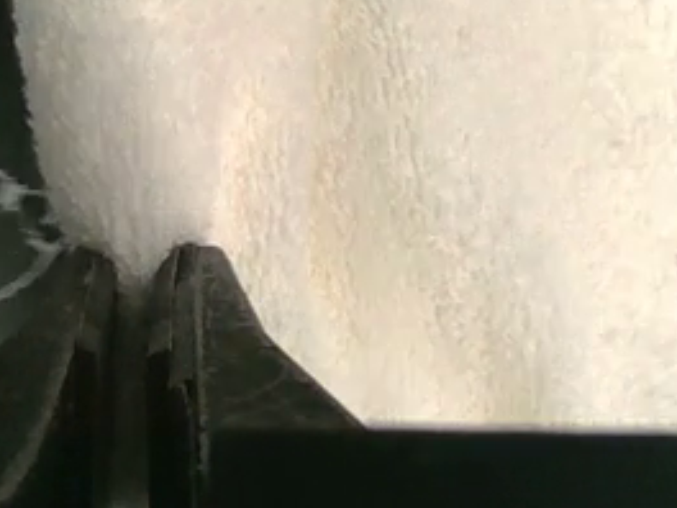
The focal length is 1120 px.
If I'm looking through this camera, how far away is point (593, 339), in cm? 20.1 cm.
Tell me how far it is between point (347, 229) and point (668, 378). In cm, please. 6.3 cm.
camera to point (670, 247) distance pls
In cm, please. 20.6 cm.
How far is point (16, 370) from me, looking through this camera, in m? 0.096 m.
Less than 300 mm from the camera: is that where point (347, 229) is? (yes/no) Yes.
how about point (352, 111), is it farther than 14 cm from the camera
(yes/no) Yes.
